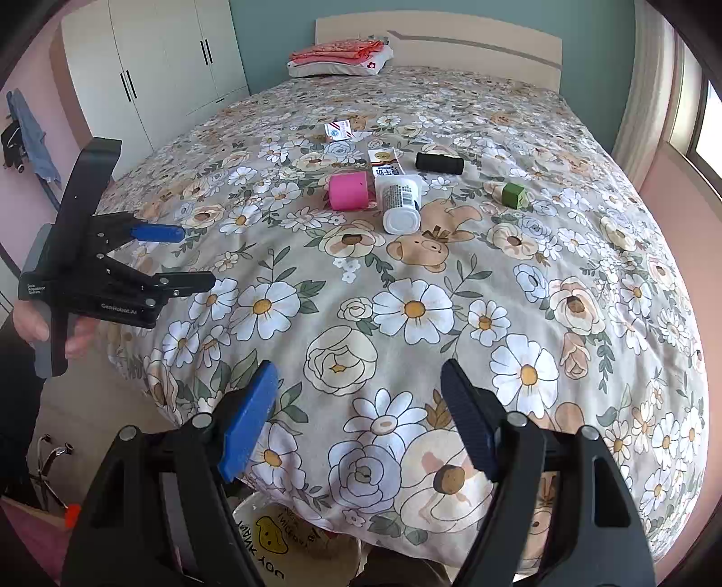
**Question:** How far back from the lens is the surface at (x=496, y=140)? Tell me briefly.
**Answer:** The depth of the surface at (x=496, y=140) is 0.549 metres.

**Question:** What's the z-distance of the surface at (x=333, y=341) from the camera? Answer in a sentence.
**Answer:** The distance between the lens and the surface at (x=333, y=341) is 0.250 metres.

**Question:** How far off is the surface at (x=383, y=272) from whoever took this picture? Tell me briefly.
**Answer:** The scene depth at the surface at (x=383, y=272) is 0.310 metres.

**Question:** farther from camera: the surface at (x=379, y=319) or the surface at (x=275, y=418)? Answer in a sentence.
**Answer:** As for the surface at (x=379, y=319) and the surface at (x=275, y=418), the farther away is the surface at (x=379, y=319).

**Question:** How far apart, point to point, are the surface at (x=496, y=140) and the surface at (x=333, y=341)? Answer in a sentence.
**Answer:** The estimated distance from the surface at (x=333, y=341) to the surface at (x=496, y=140) is 0.640 metres.

